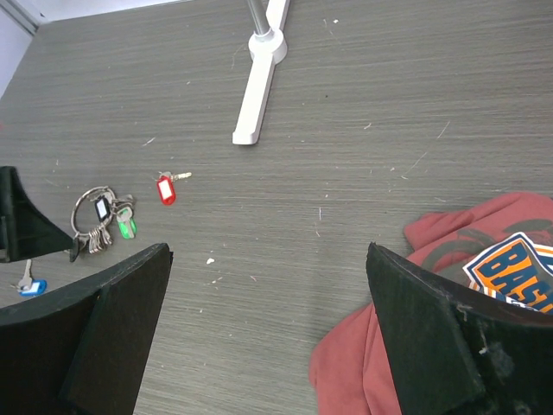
**Question:** Depth to pixel (326,229), please.
A. 41.4 centimetres B. 172.9 centimetres C. 107.3 centimetres D. 66.6 centimetres
**Answer:** A.

**Question:** Please verify whether the lens is less than 10 centimetres from pixel (469,329).
A. No B. Yes
**Answer:** B.

**Question:** which of pixel (14,53) and pixel (408,191) does the camera see from farther away
A. pixel (14,53) B. pixel (408,191)
**Answer:** A.

**Question:** Could you check which is nearer to the camera, pixel (232,379) or pixel (432,18)?
A. pixel (232,379) B. pixel (432,18)
**Answer:** A.

**Question:** What's the depth to pixel (256,398)?
A. 36.4 centimetres B. 51.6 centimetres C. 73.1 centimetres
**Answer:** A.

